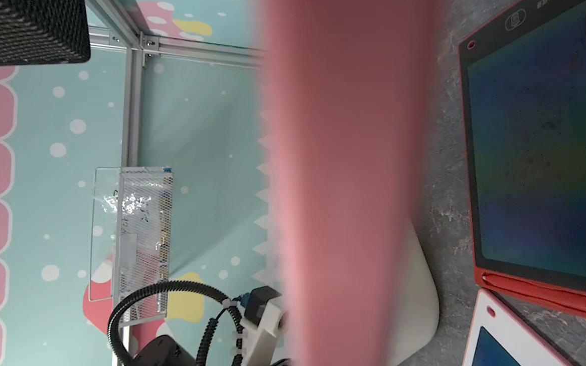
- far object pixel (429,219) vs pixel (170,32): Pixel (170,32).
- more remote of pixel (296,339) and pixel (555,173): Pixel (555,173).
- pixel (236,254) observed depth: 32.6 in.
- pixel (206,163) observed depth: 31.5 in.
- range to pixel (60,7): 8.4 in.
